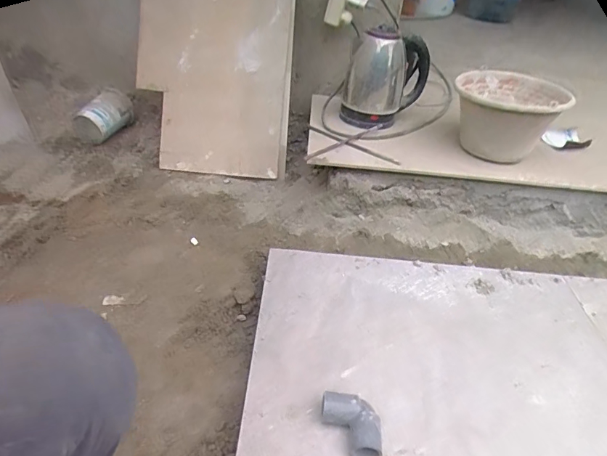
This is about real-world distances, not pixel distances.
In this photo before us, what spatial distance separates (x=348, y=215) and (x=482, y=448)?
57.8cm

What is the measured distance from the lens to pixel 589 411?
2.059 feet

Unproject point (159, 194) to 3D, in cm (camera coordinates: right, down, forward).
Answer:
(-35.8, -8.2, 107.3)

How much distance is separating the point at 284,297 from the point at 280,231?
281 mm

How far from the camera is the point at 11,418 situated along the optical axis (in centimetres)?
22.6

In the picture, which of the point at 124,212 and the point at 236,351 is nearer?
the point at 236,351

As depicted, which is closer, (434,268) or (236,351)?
(236,351)

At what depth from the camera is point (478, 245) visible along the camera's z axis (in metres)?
1.014

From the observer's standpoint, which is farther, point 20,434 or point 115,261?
point 115,261

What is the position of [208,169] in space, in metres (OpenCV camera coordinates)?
(-0.256, -0.158, 1.166)

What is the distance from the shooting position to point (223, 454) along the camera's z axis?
23.30 inches

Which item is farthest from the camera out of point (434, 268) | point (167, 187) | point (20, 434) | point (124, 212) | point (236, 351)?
point (167, 187)

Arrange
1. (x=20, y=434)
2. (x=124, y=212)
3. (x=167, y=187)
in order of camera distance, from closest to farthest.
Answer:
(x=20, y=434)
(x=124, y=212)
(x=167, y=187)

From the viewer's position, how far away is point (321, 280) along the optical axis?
80.1 cm

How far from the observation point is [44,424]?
232 mm

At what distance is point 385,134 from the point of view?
3.660 ft

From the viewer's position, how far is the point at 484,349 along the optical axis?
27.85 inches

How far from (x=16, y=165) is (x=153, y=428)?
78.8 cm

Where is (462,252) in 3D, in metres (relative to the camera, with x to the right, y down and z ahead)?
(0.369, 0.056, 1.001)

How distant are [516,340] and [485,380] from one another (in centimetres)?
11.6

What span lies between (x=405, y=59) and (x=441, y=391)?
2.753 ft

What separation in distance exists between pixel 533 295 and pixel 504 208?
27.2 centimetres

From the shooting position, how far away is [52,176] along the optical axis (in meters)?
1.045
